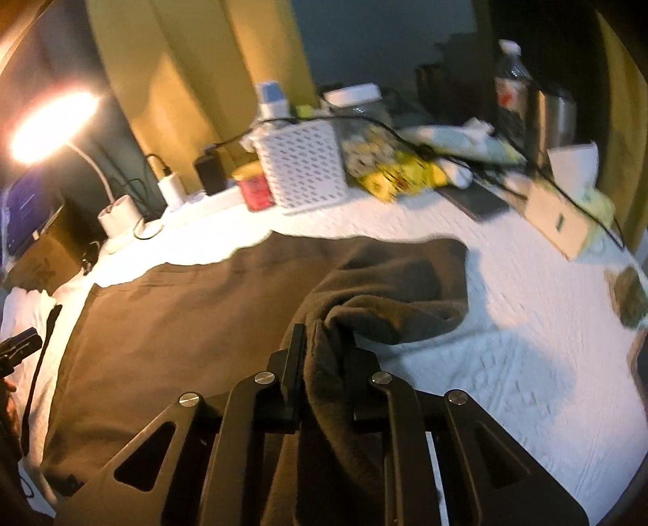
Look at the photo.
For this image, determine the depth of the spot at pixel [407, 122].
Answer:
19.7 in
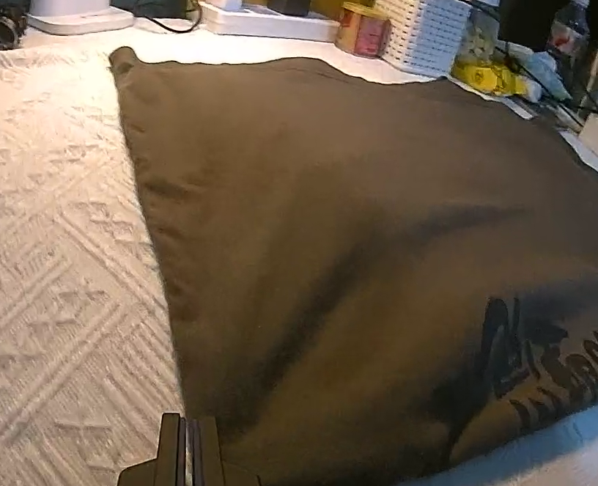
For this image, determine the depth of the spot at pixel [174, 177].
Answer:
8.4 in
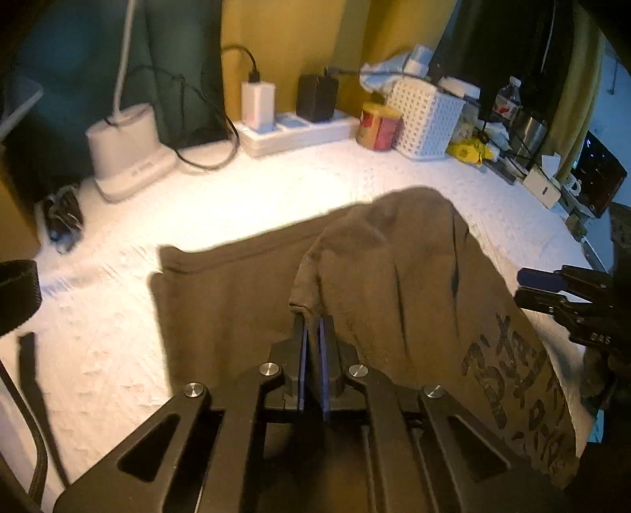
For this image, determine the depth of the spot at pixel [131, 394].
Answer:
3.8 in
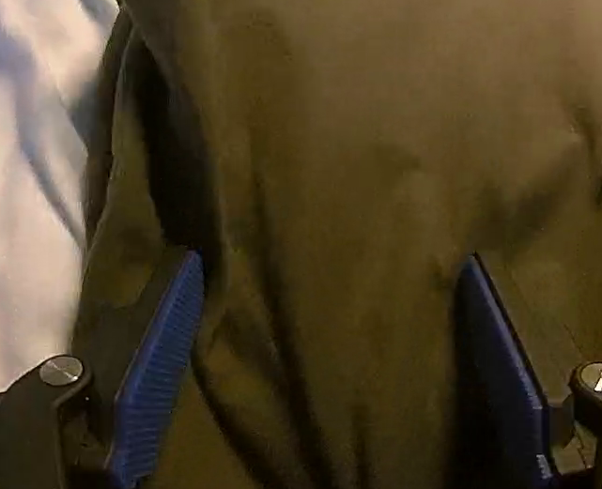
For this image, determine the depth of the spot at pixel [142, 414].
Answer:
3.3 in
